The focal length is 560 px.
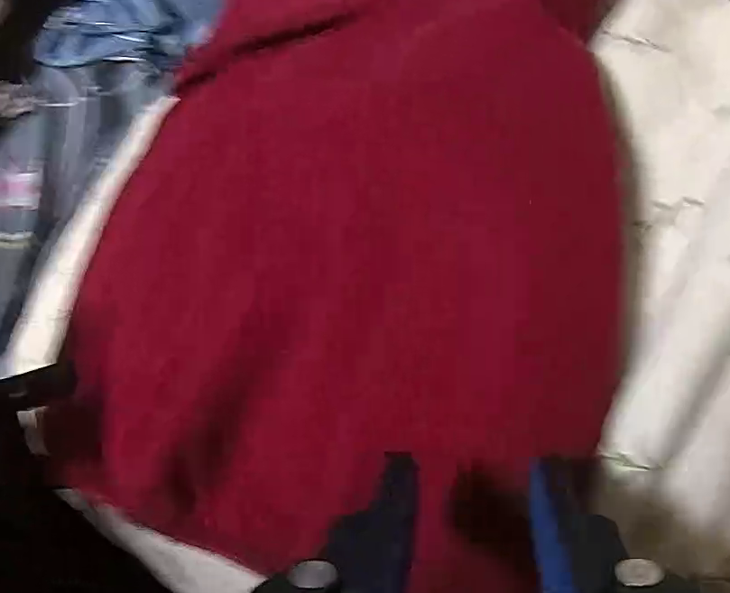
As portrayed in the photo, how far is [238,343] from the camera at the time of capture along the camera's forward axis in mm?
206

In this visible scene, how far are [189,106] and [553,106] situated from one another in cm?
29.9

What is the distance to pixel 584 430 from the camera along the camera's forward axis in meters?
0.129

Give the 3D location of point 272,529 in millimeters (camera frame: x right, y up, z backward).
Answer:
(-31, -73, -165)

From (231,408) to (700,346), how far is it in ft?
0.514

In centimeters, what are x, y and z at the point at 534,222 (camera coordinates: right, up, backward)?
(4.8, 2.1, -15.2)

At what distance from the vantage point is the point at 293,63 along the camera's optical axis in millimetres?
308

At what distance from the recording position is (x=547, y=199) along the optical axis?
6.06 inches

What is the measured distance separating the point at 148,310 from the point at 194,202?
6.1 centimetres

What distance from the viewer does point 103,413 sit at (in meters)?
0.258

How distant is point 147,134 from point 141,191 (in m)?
0.131

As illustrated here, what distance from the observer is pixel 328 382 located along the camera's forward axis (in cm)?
17.5

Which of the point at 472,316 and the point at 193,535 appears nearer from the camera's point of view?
the point at 472,316

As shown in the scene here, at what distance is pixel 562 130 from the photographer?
16.2cm

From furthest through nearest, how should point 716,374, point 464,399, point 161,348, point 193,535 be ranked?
point 161,348, point 193,535, point 464,399, point 716,374

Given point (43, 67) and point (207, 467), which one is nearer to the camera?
point (207, 467)

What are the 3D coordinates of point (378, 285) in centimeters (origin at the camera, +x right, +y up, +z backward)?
(0.4, 0.3, -18.0)

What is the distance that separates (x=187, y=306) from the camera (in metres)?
0.244

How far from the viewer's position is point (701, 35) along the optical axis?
0.530ft

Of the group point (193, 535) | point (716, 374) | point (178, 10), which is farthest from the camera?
point (178, 10)

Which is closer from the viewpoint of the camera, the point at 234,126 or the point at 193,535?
the point at 193,535

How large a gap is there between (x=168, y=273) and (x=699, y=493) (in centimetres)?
24.8

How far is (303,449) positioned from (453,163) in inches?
4.07
